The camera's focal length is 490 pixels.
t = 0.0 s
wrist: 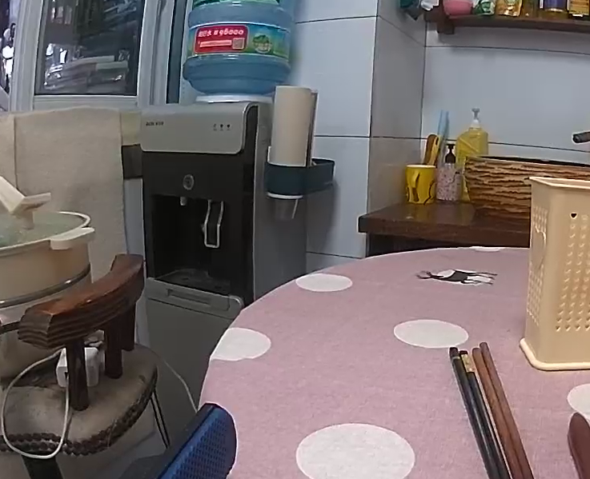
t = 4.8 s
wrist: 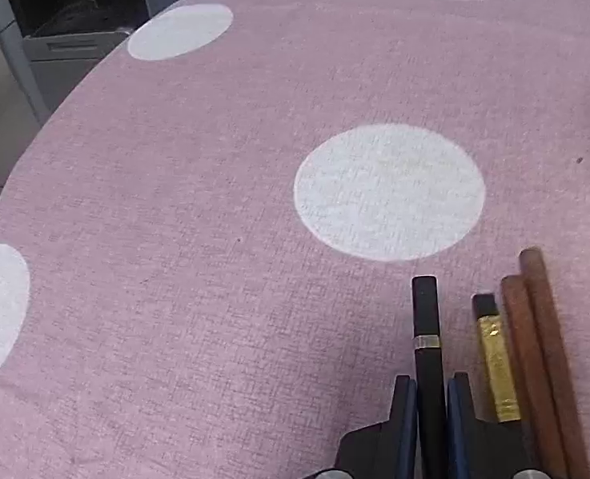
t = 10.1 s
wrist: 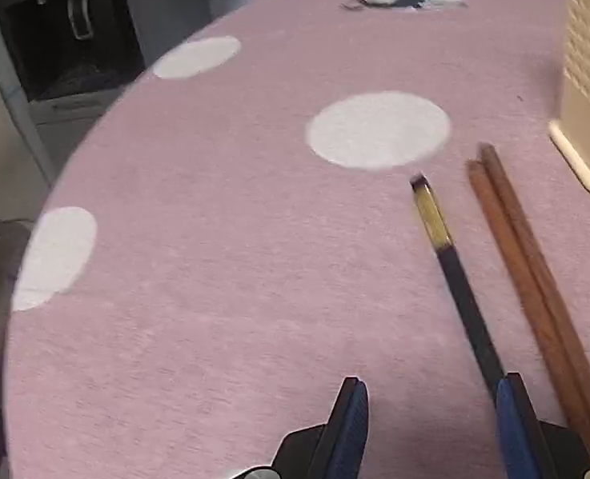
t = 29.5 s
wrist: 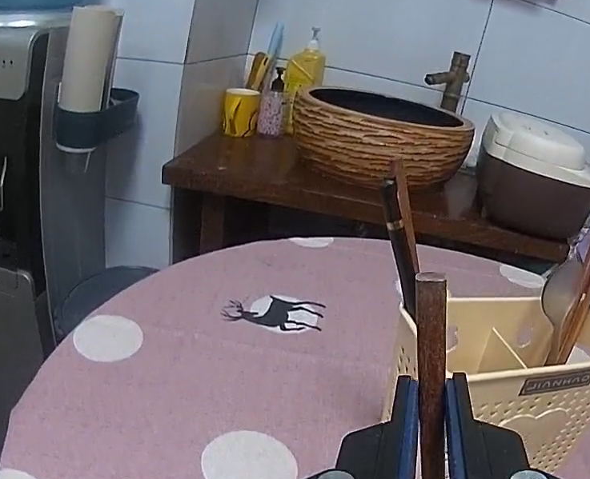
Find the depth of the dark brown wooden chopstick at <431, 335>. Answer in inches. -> 4.3 inches
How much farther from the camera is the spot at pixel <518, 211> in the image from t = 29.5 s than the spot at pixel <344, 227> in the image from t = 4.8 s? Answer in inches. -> 25.2 inches
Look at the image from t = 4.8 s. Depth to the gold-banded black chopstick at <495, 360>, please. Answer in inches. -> 4.9 inches
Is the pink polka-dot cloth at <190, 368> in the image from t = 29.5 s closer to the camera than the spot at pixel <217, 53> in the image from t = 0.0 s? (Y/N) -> Y
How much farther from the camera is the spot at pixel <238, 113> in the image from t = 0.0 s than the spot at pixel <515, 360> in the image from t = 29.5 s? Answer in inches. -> 27.8 inches
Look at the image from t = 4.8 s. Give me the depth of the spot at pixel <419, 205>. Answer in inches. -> 6.7 inches
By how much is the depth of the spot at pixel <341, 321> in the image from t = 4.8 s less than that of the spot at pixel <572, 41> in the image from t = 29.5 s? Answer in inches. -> 36.1 inches
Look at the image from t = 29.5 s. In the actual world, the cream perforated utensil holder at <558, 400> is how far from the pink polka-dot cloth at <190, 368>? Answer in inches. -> 12.0 inches
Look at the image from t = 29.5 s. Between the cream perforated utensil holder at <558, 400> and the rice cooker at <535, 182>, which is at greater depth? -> The rice cooker
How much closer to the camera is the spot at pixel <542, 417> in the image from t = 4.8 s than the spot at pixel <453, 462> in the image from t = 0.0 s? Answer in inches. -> 5.6 inches
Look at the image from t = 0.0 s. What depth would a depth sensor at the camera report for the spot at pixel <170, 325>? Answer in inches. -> 46.6 inches
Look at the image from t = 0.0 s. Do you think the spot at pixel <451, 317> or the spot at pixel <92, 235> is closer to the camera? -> The spot at pixel <451, 317>
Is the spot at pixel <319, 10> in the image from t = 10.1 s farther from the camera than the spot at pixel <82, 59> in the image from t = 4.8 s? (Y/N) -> N
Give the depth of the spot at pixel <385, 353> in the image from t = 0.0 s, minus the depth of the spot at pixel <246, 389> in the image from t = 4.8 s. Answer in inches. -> 10.6 inches
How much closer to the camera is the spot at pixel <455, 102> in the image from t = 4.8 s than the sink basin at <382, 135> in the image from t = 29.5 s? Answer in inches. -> 25.3 inches
